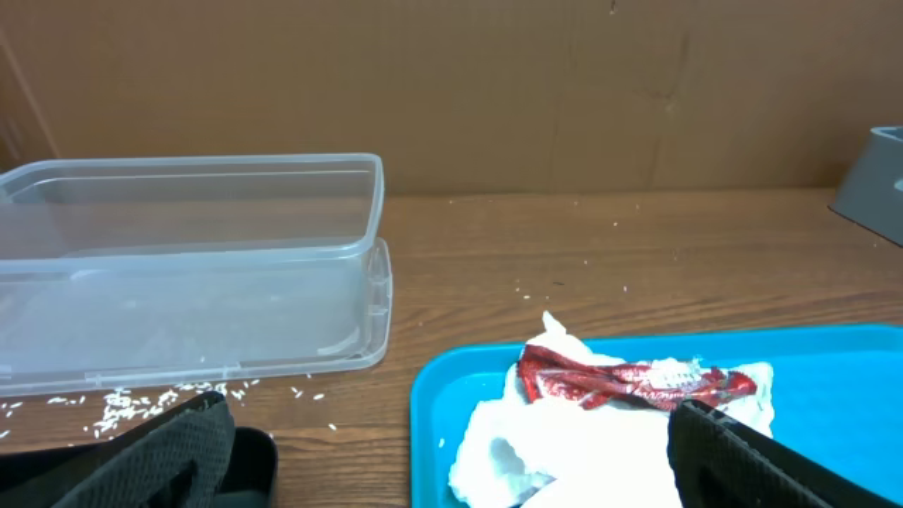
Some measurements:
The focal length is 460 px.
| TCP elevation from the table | 16.7 cm. |
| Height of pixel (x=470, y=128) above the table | 8.9 cm. |
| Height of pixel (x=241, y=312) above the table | 5.6 cm. |
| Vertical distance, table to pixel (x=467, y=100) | 12.4 cm. |
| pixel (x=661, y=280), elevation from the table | 0.0 cm. |
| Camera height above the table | 24.5 cm. |
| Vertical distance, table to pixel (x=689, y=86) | 14.2 cm. |
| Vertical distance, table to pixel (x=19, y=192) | 8.9 cm. |
